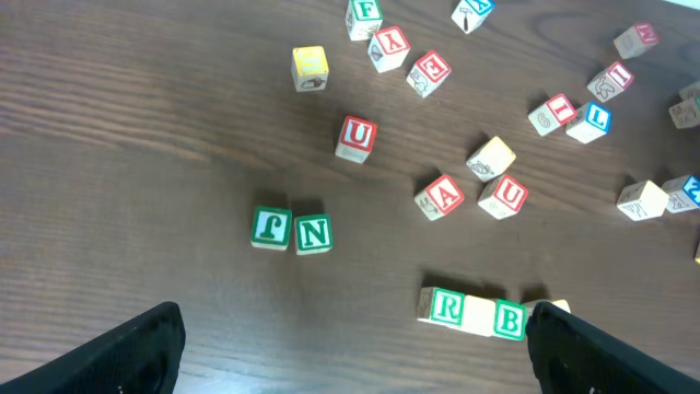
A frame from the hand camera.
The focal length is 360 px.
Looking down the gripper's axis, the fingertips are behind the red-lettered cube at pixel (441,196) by 22.7 centimeters.
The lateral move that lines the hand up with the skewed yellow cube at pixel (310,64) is 4.0 centimeters to the left.
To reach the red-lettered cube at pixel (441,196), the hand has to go right.
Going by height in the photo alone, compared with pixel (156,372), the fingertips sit higher.
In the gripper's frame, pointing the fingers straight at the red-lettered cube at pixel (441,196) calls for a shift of 8.3 centimeters to the right and 7.2 centimeters down.
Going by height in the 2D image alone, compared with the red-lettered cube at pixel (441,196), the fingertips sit lower.
